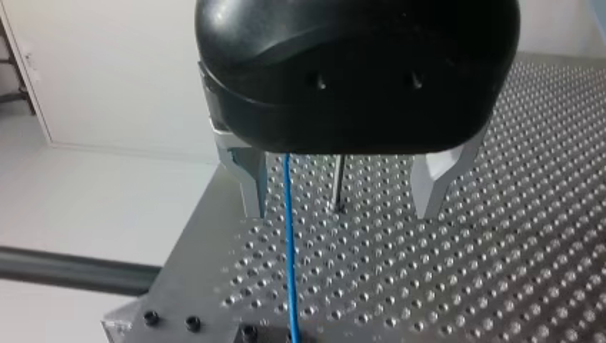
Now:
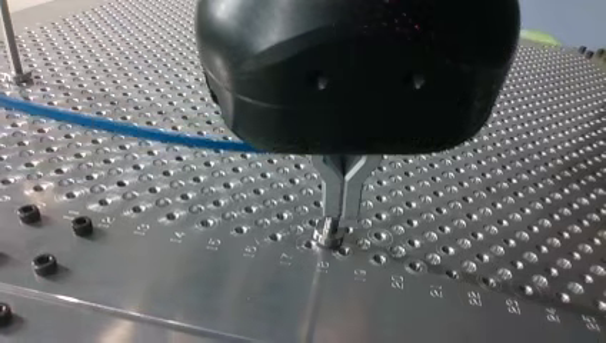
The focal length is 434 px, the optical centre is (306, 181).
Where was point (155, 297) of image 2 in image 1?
out of view
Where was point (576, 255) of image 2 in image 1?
out of view
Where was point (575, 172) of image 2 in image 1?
out of view
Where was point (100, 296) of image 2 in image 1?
out of view
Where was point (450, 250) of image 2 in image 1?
out of view
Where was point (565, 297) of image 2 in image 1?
out of view
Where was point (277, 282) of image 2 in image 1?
out of view
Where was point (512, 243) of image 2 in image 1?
out of view
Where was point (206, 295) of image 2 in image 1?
out of view
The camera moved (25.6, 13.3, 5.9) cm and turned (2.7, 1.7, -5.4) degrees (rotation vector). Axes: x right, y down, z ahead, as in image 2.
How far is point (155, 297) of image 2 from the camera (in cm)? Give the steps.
Same point in image 1: out of view, so can't triangulate
Depth by eye ~ 20.0 cm
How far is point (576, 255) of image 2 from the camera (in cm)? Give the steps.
Same point in image 1: out of view, so can't triangulate
Depth by eye ~ 27.2 cm
